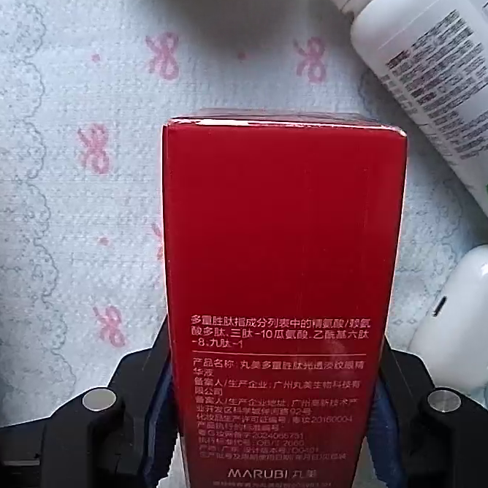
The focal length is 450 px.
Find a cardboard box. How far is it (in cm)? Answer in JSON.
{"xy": [282, 212], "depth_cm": 7.2}
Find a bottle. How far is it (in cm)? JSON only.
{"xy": [437, 30], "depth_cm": 10.3}
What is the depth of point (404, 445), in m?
0.068
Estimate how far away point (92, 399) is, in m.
0.073
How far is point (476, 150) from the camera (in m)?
0.114
